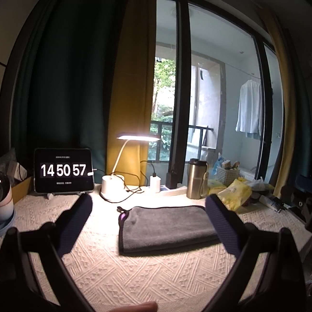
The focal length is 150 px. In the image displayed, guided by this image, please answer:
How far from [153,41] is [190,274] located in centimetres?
76.2

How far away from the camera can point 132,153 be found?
583 millimetres

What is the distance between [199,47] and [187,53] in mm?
1861

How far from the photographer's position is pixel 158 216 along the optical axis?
43.2 cm

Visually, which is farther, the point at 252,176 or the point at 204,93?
the point at 204,93

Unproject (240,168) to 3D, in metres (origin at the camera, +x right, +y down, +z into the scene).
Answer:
(1.517, 0.225, 2.326)

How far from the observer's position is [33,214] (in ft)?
0.981

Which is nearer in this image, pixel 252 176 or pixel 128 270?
pixel 128 270

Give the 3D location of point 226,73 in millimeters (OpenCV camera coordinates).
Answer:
(1294, -1473, 2131)

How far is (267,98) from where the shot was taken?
0.913m

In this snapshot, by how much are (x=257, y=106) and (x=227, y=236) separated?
2.066 metres

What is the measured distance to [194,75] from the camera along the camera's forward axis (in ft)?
7.507

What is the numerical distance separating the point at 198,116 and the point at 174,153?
2.269 meters

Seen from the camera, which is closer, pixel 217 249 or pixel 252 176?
pixel 217 249

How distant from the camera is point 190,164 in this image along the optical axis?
582 mm

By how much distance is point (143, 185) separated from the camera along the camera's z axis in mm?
657

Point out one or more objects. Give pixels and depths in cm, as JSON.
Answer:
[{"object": "white basket", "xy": [226, 176], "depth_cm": 64.4}, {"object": "grey towel", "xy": [165, 227], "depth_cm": 38.0}, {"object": "cream knitted table cover", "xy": [124, 276], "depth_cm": 20.8}, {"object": "tablet clock", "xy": [63, 171], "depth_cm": 48.4}, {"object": "lit white desk lamp", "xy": [112, 184], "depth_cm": 53.7}, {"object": "steel tumbler", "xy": [196, 179], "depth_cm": 57.4}]

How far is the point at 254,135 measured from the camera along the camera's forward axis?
67.96 inches
